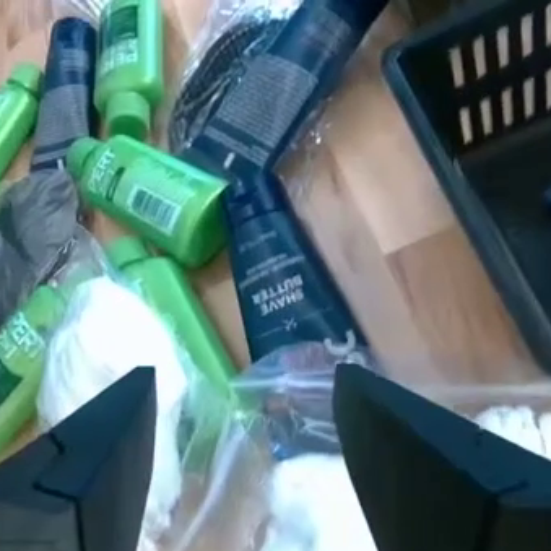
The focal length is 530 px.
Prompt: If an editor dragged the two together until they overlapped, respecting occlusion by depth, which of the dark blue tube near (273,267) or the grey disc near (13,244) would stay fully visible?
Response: The dark blue tube

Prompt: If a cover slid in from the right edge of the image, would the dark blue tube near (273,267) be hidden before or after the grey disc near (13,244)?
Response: Before

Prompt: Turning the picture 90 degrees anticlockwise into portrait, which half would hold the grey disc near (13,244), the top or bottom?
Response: Bottom

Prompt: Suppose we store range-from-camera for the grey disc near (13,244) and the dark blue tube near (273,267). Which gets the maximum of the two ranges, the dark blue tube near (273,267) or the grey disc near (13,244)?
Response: The grey disc

